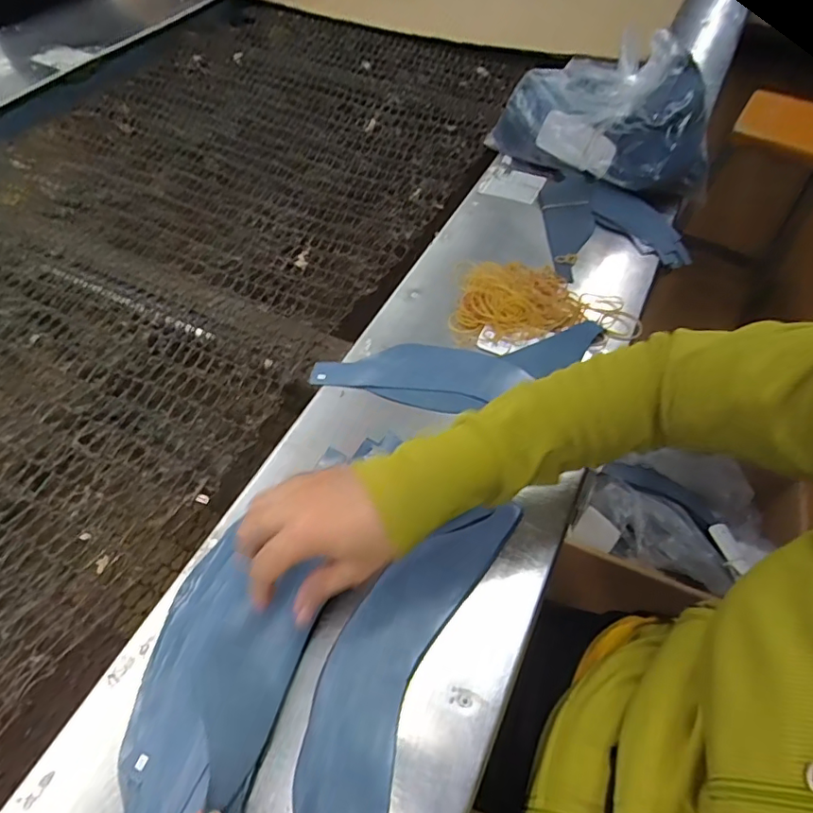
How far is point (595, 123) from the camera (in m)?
0.660
